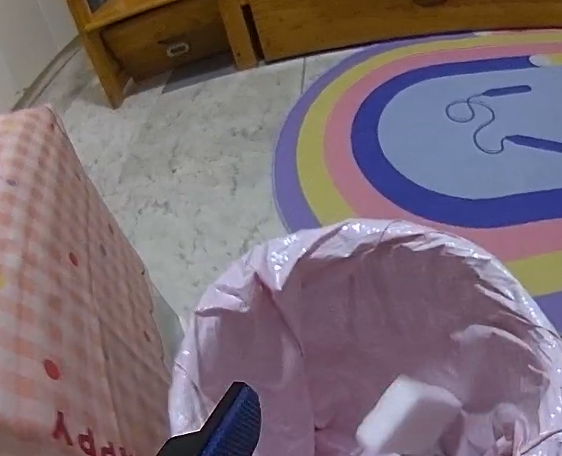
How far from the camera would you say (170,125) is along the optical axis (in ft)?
3.88

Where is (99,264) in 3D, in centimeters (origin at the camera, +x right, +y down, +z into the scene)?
(-19.2, 3.3, 46.6)

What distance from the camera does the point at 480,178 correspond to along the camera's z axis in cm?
74.8

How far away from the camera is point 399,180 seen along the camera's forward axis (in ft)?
2.62

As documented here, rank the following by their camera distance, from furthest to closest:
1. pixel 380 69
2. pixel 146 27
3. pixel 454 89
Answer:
pixel 146 27
pixel 380 69
pixel 454 89

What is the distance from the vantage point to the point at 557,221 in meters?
0.64

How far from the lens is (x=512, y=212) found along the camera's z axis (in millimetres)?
678

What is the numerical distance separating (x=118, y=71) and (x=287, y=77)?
0.60 metres

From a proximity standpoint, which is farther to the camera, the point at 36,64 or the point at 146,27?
the point at 36,64

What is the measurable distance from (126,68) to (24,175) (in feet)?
3.84

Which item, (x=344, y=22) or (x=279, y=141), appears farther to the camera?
(x=344, y=22)

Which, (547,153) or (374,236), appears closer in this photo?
(374,236)

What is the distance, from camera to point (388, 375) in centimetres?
43.9

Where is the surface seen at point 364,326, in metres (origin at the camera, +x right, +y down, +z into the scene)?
(0.074, 0.089, 0.413)

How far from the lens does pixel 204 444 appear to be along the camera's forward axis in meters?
0.09

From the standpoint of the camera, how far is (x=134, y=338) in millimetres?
462

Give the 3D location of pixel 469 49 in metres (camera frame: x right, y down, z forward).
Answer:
(0.450, -0.465, 1.067)

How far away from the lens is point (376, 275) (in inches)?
15.05

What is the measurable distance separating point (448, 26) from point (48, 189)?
109.3 centimetres

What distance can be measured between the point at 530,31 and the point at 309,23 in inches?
23.78

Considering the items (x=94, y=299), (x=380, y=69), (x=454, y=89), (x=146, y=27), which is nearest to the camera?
(x=94, y=299)

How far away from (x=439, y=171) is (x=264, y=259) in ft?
1.70

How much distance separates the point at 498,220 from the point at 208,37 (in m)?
1.05
